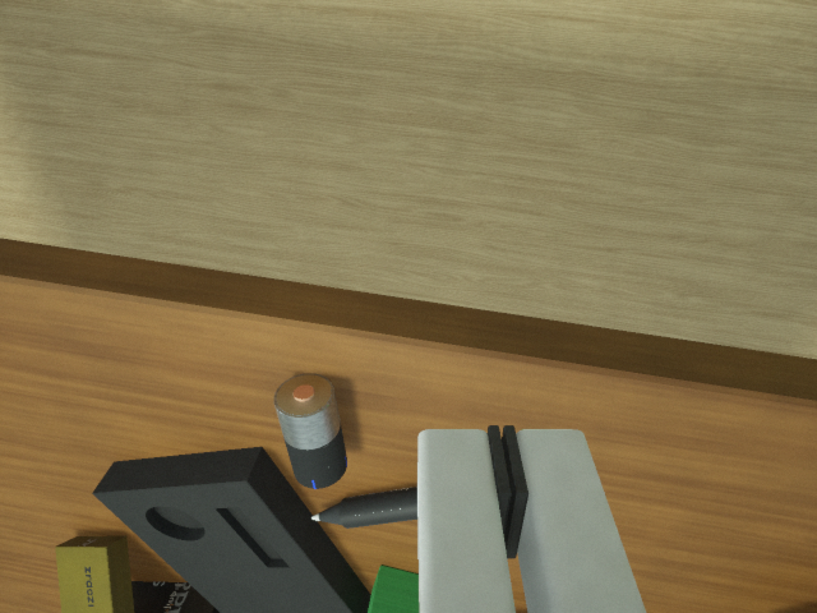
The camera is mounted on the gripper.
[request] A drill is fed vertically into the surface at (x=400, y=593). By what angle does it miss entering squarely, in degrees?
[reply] about 90 degrees
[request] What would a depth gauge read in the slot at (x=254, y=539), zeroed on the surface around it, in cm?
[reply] about 0.5 cm
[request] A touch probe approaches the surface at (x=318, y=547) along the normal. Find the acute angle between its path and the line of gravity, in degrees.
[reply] about 90 degrees
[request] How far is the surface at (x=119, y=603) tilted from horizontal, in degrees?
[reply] about 89 degrees
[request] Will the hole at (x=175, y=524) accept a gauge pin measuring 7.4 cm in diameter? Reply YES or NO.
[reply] NO
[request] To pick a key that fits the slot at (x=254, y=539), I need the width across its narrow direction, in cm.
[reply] about 1.5 cm
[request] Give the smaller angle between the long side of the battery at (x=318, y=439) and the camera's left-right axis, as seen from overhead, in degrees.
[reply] about 87 degrees
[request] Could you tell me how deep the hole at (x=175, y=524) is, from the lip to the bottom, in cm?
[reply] about 0.8 cm
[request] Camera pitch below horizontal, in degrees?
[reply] about 51 degrees
